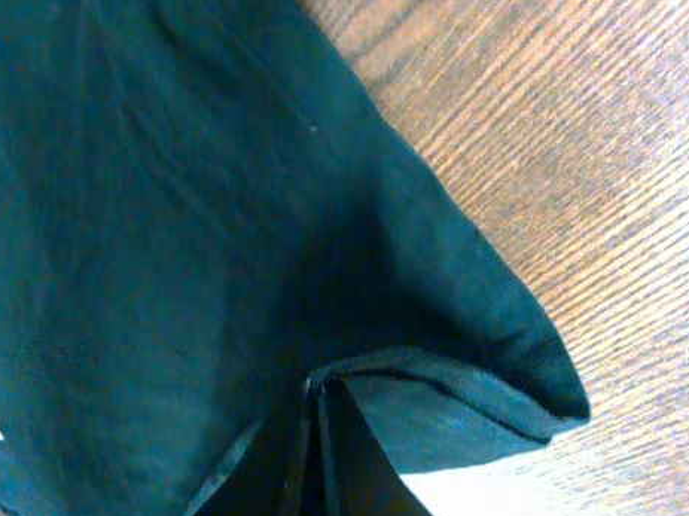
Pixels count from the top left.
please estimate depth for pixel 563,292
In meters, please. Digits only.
0.141
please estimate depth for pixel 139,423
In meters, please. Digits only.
0.268
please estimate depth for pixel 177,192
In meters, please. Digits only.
0.193
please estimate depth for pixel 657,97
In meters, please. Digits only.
0.116
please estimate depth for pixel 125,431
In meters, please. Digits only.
0.279
